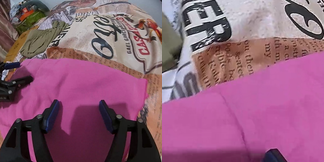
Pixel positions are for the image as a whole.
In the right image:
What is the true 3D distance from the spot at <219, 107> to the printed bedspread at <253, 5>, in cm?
12.0
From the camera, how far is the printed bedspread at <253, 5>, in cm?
19.0
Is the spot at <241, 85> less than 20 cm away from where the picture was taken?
yes
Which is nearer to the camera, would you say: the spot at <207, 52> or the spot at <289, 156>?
spot at <289, 156>
